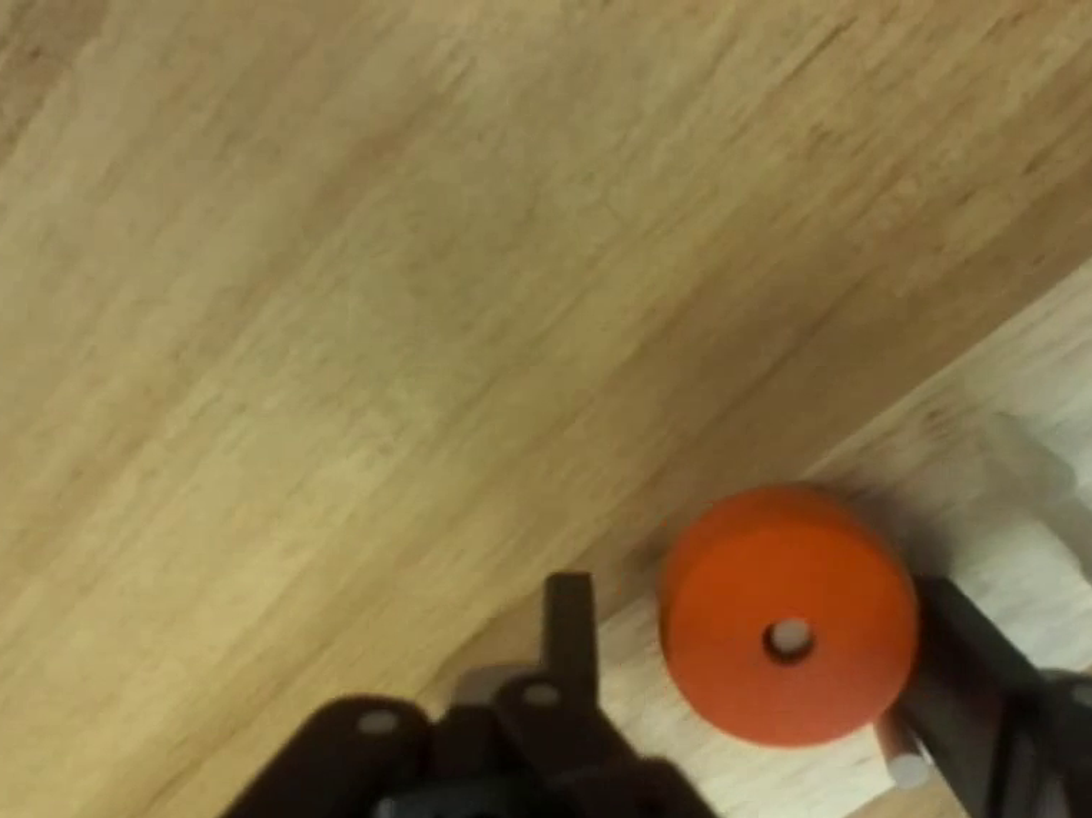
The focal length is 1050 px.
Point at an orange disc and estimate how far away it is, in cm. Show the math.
Location: (785, 581)
Edges: (789, 486), (789, 745)
Apparent size = 745 - 486 = 259 px
Real size ≈ 3.9 cm
Depth = focal length × real size / apparent size = 1050 × 3.9 / 259 = 15.8 cm
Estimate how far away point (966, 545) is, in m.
0.168
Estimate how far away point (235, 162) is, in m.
0.171
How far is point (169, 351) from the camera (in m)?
0.182
